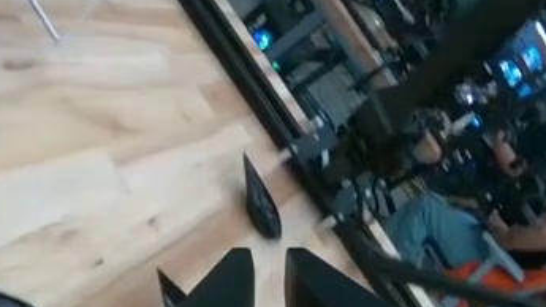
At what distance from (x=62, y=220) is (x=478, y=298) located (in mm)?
518

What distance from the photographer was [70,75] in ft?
1.418

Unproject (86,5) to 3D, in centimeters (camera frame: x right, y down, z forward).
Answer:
(-19.2, -15.2, 51.9)

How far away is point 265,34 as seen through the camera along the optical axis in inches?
103.70

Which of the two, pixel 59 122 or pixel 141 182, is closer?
pixel 59 122

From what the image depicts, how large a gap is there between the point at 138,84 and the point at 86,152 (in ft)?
0.455

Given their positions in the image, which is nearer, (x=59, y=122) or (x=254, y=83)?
(x=59, y=122)

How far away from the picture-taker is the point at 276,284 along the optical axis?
1.662 feet

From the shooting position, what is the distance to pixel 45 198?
0.335 m

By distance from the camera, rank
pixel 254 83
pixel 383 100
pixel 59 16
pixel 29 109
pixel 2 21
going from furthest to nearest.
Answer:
pixel 254 83, pixel 383 100, pixel 59 16, pixel 2 21, pixel 29 109

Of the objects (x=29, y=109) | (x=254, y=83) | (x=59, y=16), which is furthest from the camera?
(x=254, y=83)

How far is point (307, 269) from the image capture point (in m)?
0.093

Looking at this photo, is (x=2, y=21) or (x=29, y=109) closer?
(x=29, y=109)

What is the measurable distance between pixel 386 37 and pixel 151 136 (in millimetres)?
2028

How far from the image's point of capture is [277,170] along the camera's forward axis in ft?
2.185

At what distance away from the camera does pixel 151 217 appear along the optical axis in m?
0.412

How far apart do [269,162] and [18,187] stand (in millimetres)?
376

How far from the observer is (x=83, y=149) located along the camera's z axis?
39.1 centimetres

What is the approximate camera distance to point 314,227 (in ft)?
2.154

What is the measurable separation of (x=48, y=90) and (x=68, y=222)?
0.393ft

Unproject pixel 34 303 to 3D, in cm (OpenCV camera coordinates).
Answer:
(-14.0, 8.7, 28.3)

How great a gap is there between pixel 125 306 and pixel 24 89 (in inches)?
7.15

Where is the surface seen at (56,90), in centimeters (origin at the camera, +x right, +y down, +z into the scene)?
(-17.7, -5.1, 40.6)
